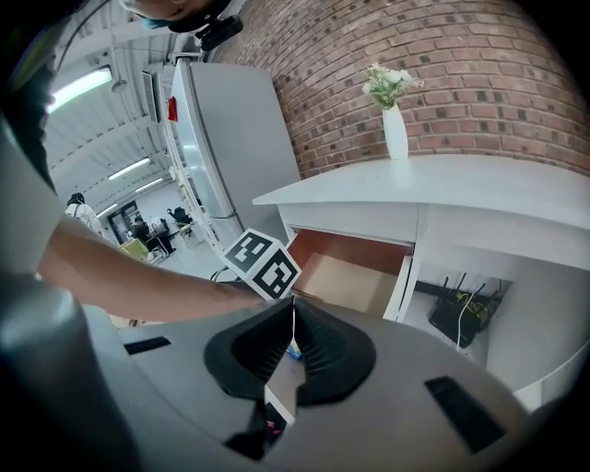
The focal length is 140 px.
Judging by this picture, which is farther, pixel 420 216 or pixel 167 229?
pixel 167 229

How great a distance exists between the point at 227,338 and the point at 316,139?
3.070ft

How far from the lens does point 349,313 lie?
71mm

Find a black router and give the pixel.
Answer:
(466, 318)

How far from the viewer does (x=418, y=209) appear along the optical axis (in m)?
0.14

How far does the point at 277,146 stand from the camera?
74.4cm

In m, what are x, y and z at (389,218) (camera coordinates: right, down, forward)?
(0.131, -0.020, 0.173)

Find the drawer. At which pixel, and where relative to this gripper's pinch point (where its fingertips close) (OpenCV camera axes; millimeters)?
(355, 277), offset (157, 60, 217)

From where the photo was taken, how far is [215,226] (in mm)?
886

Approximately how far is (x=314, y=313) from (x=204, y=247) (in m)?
3.56

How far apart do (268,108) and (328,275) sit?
0.93m

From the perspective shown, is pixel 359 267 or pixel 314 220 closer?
pixel 314 220

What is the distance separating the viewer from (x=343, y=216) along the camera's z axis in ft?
0.76

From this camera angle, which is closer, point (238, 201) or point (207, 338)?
point (207, 338)

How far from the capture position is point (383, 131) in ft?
1.61

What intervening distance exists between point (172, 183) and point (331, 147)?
685.2 centimetres

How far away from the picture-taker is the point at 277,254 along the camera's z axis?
0.601ft

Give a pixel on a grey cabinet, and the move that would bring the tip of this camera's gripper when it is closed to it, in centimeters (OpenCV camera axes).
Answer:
(231, 158), offset (-28.8, -40.1, 47.0)

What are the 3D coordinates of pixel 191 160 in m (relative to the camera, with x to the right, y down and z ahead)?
(-0.587, -0.407, 0.635)

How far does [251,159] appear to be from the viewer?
0.65 meters
